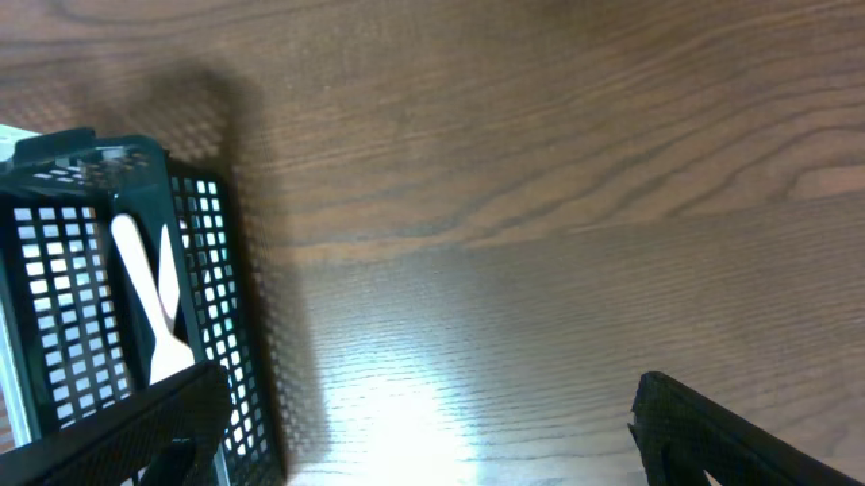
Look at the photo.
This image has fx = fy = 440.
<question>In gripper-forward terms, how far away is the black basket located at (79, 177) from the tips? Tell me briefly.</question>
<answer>Still 21.2 cm.</answer>
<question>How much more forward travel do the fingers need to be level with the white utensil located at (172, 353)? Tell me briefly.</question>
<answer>19.6 cm more.</answer>
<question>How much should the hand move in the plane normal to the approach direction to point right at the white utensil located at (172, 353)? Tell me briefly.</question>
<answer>Go 19.9 cm left and 14.6 cm down.</answer>
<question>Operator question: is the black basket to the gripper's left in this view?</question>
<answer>yep</answer>
